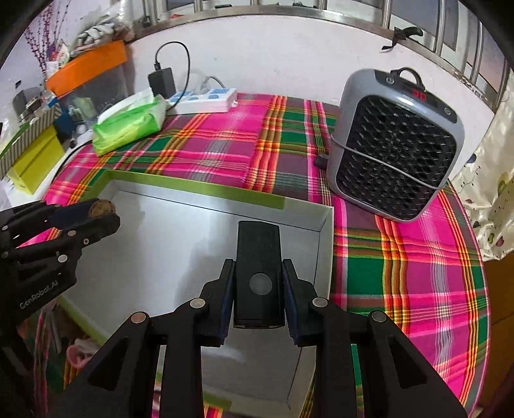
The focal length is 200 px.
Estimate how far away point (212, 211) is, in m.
0.179
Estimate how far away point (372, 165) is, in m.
0.139
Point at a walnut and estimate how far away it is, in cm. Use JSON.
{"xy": [102, 205], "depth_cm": 12.8}
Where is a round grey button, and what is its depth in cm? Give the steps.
Pixel: (261, 284)
Opposite edges: (252, 275), (269, 292)
Size in the image = sqrt((269 - 252)^2 + (292 - 275)^2) = 24 px
True size: about 1.3 cm
Depth = focal length * true size / size in the image = 200 * 1.3 / 24 = 10.8 cm
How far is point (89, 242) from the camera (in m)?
0.104
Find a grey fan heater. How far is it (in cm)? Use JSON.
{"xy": [398, 144], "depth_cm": 11.6}
